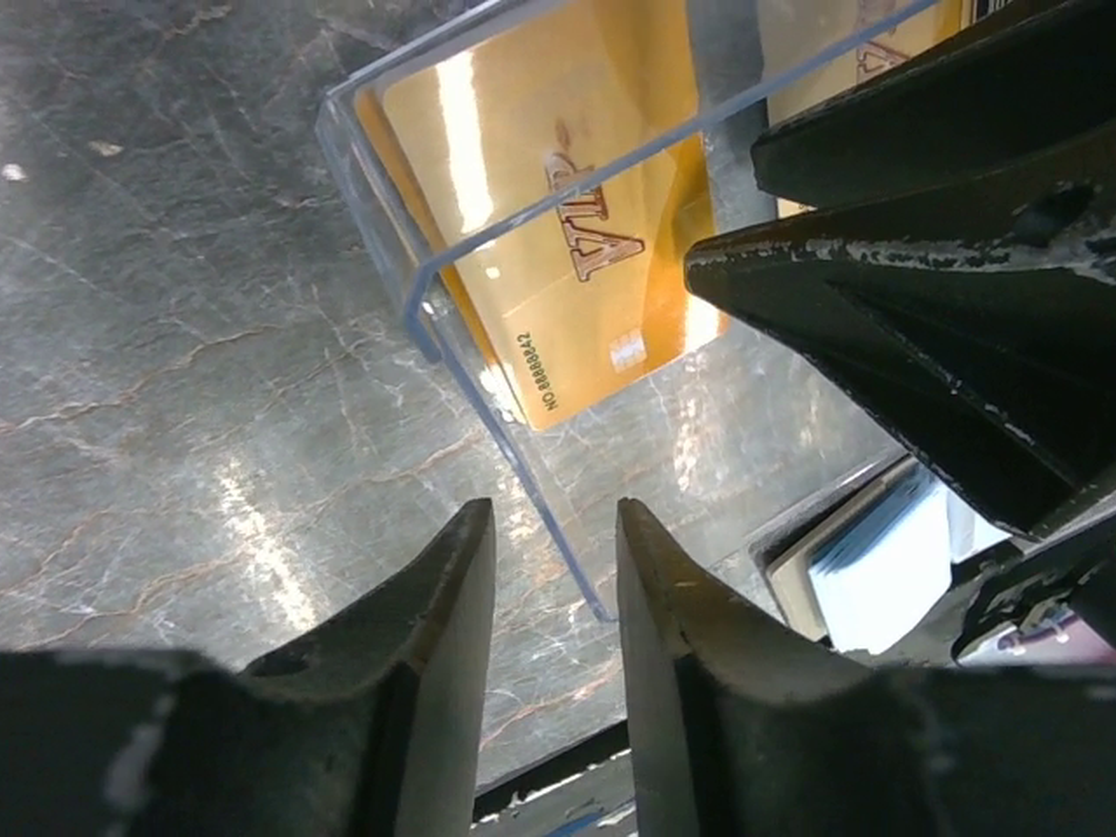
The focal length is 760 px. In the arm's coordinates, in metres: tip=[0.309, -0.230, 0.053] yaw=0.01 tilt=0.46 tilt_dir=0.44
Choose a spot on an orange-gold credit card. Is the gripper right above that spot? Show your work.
Orange-gold credit card: at (523, 108)
Spot straight below the gripper: (482, 394)
Offset right in the image ≈ 0.008 m
Offset up in the image ≈ 0.069 m
Image right, in the arm's axes = (cos(yaw), sin(yaw)) = (cos(0.01), sin(0.01)) = (1.000, 0.010)
Image up, in the arm's axes = (-sin(yaw), cos(yaw)) = (-0.010, 1.000)
Move = offset right * image right + offset up * image up = 0.008 * (1.000, 0.010) + 0.069 * (-0.010, 1.000) = (0.007, 0.069) m
Goal = tip + move = (0.309, -0.230) + (0.007, 0.069) = (0.316, -0.161) m
Distance to move = sqrt(0.007^2 + 0.069^2) = 0.069 m
Lined up (within 0.02 m)? 0.069 >= 0.02, so no
